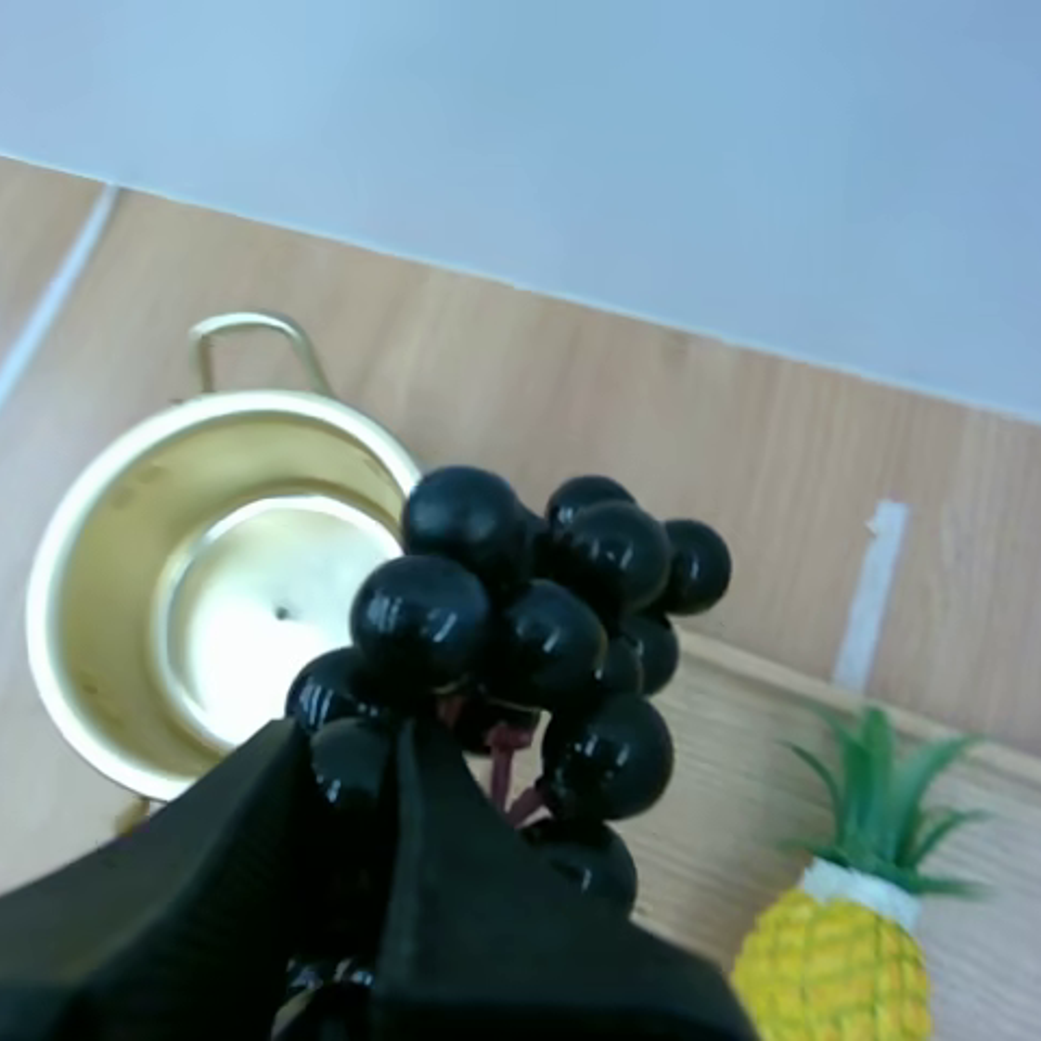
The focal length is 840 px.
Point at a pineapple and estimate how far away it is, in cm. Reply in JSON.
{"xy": [827, 966], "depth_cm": 25.2}
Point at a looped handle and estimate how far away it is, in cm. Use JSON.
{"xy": [243, 319], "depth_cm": 33.6}
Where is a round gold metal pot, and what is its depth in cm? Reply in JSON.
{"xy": [207, 554], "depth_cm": 39.6}
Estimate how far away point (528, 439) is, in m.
0.400
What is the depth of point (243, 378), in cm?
43.5
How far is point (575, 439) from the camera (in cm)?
39.6
